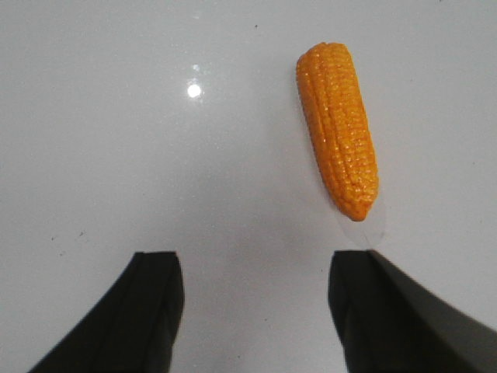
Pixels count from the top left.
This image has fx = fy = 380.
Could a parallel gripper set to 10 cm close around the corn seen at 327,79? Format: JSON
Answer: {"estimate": true}
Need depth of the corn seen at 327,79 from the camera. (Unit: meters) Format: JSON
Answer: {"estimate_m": 0.278}
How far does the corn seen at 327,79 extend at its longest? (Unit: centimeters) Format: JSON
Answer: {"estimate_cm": 13.5}
